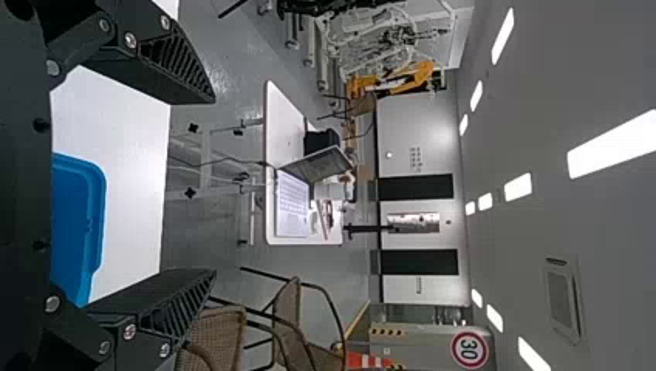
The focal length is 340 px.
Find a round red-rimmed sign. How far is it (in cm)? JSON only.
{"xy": [471, 351], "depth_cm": 425.8}
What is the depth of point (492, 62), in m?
5.970
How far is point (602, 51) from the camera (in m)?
2.709
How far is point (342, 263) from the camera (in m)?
5.653
